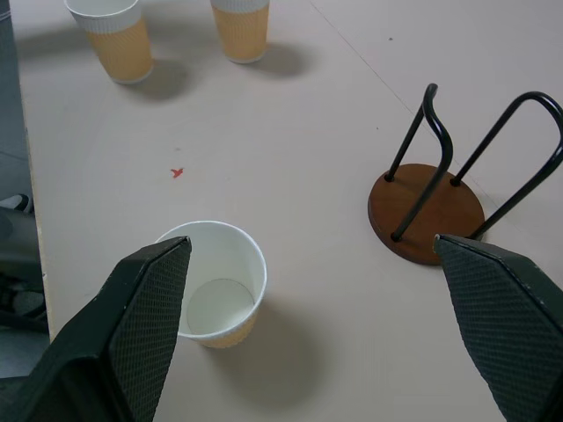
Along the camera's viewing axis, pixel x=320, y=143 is 36.1 centimeters out.
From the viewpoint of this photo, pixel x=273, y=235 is 30.6 centimeters away.
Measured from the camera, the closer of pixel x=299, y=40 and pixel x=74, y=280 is pixel x=74, y=280.
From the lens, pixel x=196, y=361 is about 25.1 centimeters away.
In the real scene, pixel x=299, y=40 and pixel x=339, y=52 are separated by 5.5 centimeters, point to point.
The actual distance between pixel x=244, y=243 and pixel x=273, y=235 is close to 8.6 centimeters.
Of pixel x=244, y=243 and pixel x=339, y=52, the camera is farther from pixel x=339, y=52.
